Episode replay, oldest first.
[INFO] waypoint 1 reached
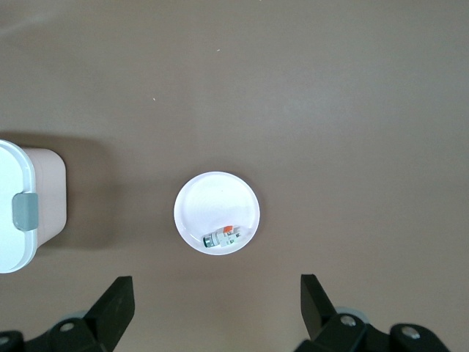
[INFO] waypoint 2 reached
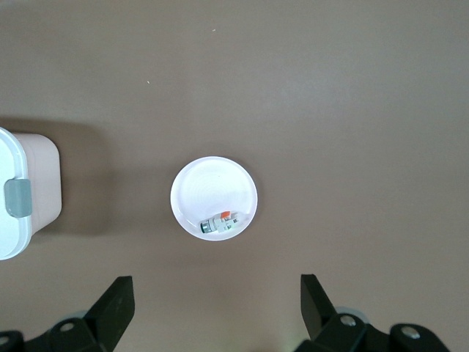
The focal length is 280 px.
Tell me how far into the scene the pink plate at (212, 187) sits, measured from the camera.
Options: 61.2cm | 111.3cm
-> 61.2cm
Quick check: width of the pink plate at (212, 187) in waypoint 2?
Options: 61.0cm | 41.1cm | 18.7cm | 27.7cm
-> 18.7cm
